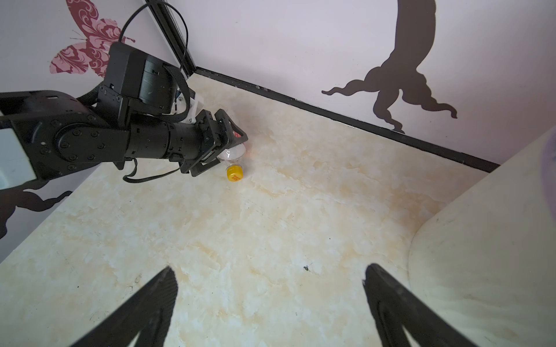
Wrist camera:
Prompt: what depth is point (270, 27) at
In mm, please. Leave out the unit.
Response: 418

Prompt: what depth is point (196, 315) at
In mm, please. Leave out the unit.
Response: 306

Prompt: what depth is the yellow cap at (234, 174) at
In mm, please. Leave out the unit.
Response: 383

